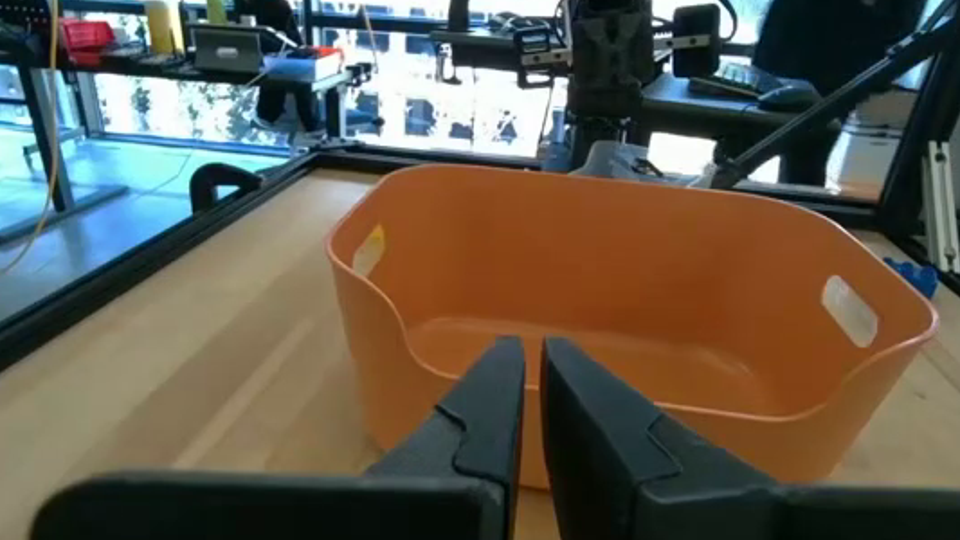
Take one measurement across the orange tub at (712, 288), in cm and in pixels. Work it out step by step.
True size ≈ 25.3 cm
Edge pixels: (343, 310), (904, 367)
Size in the image = sqrt((904 - 343)^2 + (367 - 310)^2) = 564 px
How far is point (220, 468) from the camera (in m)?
0.312
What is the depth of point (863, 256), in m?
0.313
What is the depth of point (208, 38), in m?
1.968
